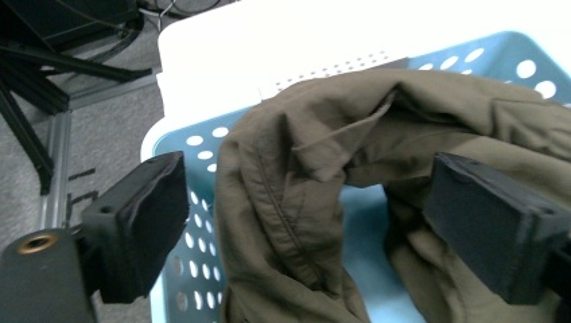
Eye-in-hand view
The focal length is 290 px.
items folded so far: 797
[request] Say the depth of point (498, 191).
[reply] 6.9 cm
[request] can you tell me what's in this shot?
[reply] a dark gripper is reaching over a light blue basket with holes in its sides and a crumpled brownish-green cloth in it.
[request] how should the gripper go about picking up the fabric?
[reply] pinch a raised fold and lift slowly so it doesn't snag on the rim.
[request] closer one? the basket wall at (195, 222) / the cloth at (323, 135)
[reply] the cloth
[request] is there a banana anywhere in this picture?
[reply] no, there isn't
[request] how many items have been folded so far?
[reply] 797 items
